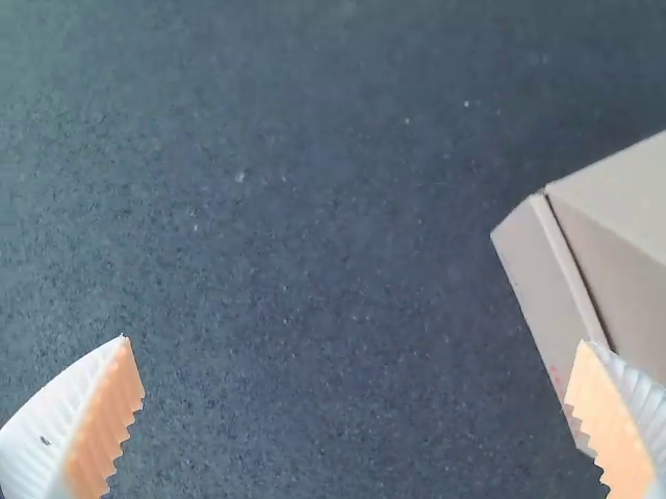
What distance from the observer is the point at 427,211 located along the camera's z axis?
0.297 meters

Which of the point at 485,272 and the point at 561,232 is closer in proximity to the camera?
the point at 561,232

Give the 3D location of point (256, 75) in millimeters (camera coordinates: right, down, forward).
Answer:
(-58, -105, 309)

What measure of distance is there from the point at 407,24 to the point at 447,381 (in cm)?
20.2

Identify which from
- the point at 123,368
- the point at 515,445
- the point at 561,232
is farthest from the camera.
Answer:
the point at 515,445

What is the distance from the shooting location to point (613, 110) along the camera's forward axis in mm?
301

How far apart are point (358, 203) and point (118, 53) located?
7.30 inches

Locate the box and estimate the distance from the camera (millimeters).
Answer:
(604, 251), 201 millimeters

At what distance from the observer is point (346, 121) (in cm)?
30.4

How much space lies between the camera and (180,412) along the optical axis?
28.8 centimetres

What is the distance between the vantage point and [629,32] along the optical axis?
0.308 meters

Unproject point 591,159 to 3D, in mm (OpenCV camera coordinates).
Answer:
(132, -57, 298)

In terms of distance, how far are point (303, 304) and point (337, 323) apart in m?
0.020

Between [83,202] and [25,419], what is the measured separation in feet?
0.805

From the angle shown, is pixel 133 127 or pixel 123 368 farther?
pixel 133 127

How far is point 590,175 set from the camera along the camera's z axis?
0.207 metres

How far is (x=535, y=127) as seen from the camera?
30.1 centimetres

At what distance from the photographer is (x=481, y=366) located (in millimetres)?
287
